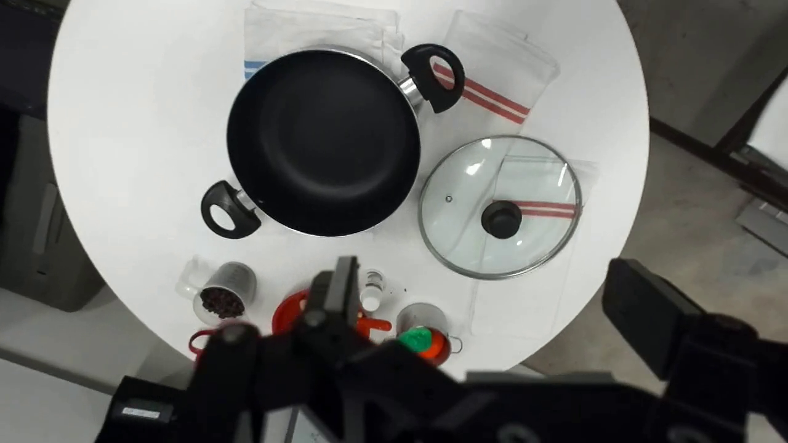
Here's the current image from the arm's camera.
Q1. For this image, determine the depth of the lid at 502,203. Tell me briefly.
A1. Looks like 69.7 cm.

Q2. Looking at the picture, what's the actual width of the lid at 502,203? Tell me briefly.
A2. My estimate is 25.1 cm.

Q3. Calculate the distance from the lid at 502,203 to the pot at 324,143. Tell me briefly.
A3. About 28.6 cm.

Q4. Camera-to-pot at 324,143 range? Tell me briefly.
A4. 67.4 cm from the camera.

